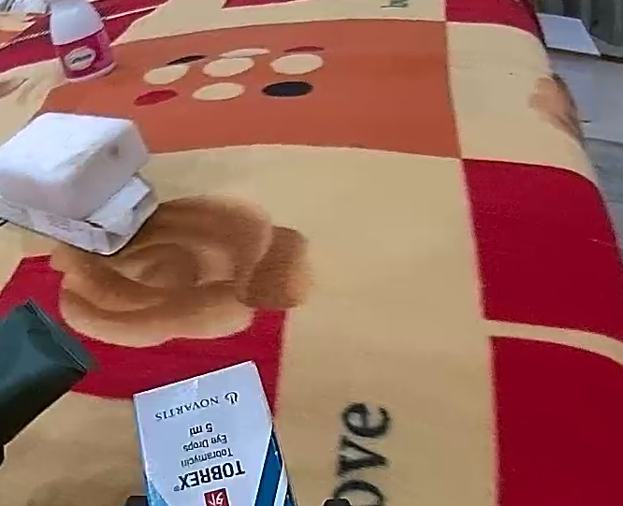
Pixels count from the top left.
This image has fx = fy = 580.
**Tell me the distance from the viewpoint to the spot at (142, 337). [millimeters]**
240mm.

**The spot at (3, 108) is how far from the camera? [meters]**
0.477m.

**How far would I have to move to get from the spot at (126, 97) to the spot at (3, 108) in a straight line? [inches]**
5.6in.

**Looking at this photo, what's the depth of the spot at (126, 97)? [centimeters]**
43.9cm.

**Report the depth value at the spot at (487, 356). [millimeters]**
213mm.

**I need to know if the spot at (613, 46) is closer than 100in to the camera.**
Yes.

